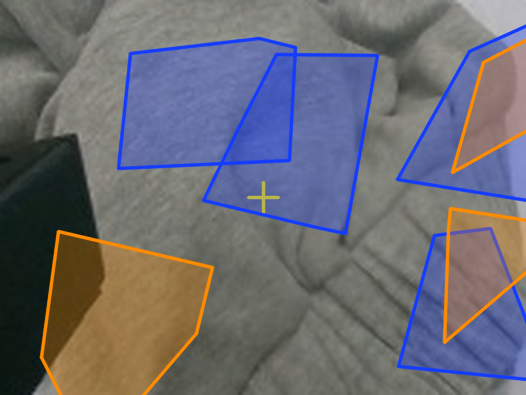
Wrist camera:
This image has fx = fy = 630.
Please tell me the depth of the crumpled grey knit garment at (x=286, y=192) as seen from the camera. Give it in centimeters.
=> 14 cm.
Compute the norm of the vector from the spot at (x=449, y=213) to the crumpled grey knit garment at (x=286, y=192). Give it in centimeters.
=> 4 cm.
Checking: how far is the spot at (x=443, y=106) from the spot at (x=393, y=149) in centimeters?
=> 2 cm.
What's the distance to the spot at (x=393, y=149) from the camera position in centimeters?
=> 15 cm.
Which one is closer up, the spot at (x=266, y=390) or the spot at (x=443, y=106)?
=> The spot at (x=266, y=390).
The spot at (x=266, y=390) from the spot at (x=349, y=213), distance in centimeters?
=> 4 cm.
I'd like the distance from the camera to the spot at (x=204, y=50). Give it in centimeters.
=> 15 cm.
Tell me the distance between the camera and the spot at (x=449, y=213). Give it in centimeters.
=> 14 cm.
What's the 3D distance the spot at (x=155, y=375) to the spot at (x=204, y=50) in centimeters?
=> 7 cm.
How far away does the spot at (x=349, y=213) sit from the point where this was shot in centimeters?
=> 14 cm.
